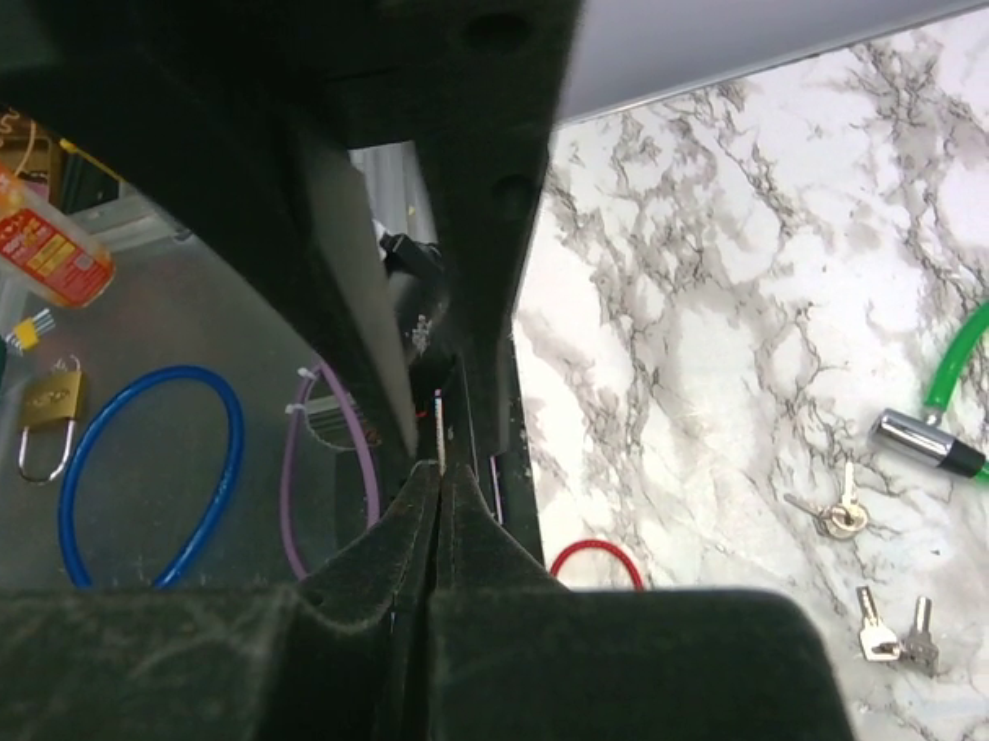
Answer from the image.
side-to-side offset of the key at <882, 647> from fingertips
Answer in centimeters.
Answer: Right 23.9 centimetres
Find the distance between the key at <882, 647> and the camera. Answer in centimeters.
Answer: 35.8 centimetres
